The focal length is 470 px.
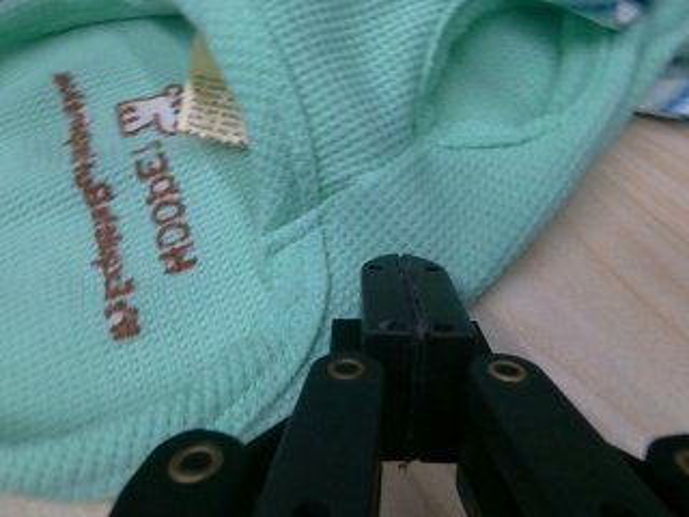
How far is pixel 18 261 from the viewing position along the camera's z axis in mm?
111

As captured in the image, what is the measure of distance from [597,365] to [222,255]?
3.50 inches

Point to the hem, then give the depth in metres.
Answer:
(306, 268), 0.099 metres

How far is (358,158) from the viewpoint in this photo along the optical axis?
0.347 ft

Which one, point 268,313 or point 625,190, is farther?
point 625,190

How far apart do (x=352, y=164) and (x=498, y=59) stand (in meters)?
0.058

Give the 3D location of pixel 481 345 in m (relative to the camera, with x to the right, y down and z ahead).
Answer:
(0.024, 0.015, 0.081)

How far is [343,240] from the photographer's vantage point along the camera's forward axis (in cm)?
10.1

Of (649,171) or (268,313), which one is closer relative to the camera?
(268,313)

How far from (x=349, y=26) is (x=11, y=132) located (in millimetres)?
100

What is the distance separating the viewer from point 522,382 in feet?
0.217

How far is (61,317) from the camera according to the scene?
0.331ft

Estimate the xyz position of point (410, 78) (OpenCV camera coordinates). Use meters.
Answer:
(0.016, -0.043, 0.110)

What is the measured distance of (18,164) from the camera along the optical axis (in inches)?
5.02

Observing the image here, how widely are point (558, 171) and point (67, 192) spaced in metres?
0.122

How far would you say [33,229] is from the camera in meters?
0.117

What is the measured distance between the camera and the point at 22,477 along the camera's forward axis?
8.9 cm

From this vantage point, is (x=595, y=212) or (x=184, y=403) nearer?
(x=184, y=403)
